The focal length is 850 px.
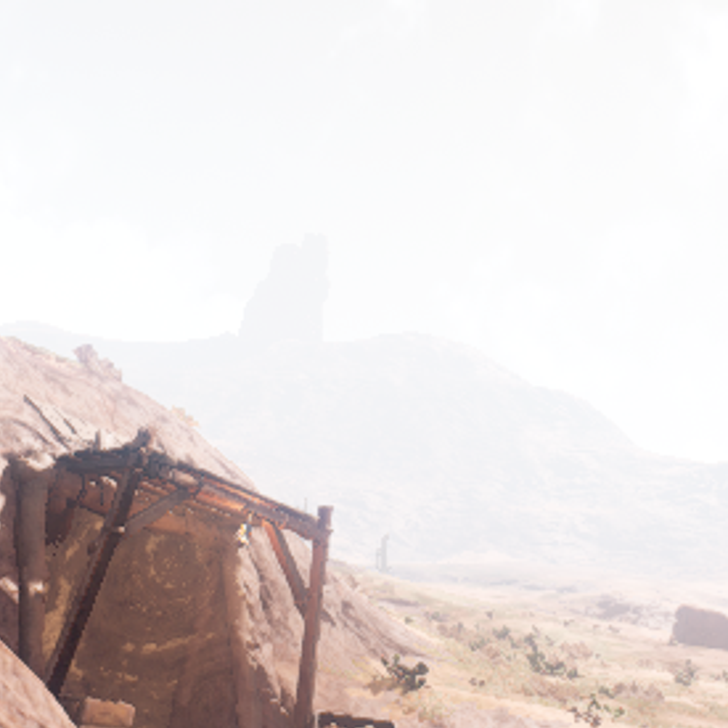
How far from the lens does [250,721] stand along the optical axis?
16.7m

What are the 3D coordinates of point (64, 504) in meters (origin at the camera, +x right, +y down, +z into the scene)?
(-5.04, 2.18, 15.59)

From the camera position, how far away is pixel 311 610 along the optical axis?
17.0 m

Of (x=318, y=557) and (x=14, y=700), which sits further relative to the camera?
(x=318, y=557)

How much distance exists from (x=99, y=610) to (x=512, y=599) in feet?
174

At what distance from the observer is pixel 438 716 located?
17.7 m

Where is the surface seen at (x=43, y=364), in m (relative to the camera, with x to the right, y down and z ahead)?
(-7.07, -0.22, 19.75)

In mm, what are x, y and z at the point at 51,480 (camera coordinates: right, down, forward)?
(-5160, 1743, 15210)

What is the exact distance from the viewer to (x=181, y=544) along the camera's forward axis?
19.2 meters

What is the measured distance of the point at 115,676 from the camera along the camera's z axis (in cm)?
1976

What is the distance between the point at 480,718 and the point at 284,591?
5.16 metres

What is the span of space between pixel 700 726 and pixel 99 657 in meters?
14.8

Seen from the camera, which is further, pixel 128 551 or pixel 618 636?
pixel 618 636

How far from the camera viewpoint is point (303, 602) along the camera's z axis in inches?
671

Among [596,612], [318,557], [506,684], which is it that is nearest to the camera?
[318,557]

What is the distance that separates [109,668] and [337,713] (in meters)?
5.16

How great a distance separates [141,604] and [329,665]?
4193 millimetres

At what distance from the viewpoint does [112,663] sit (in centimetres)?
1878

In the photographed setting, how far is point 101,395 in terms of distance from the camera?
20.1 metres

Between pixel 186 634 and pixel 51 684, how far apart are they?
623 cm

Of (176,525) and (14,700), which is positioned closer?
(14,700)

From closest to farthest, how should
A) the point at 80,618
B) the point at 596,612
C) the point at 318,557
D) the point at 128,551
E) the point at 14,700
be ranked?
the point at 14,700 < the point at 80,618 < the point at 318,557 < the point at 128,551 < the point at 596,612

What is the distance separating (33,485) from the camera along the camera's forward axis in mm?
14903
